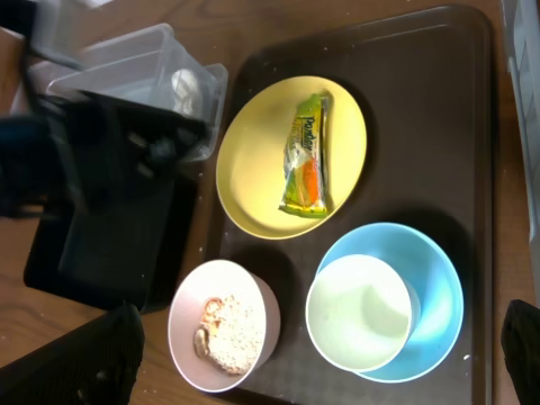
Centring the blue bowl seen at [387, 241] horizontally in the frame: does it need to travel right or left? left
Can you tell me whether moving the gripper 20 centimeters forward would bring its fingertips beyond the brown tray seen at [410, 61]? no
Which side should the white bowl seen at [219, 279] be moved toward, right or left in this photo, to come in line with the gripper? right
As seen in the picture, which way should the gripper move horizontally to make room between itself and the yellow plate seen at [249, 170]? right
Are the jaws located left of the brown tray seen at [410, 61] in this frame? yes
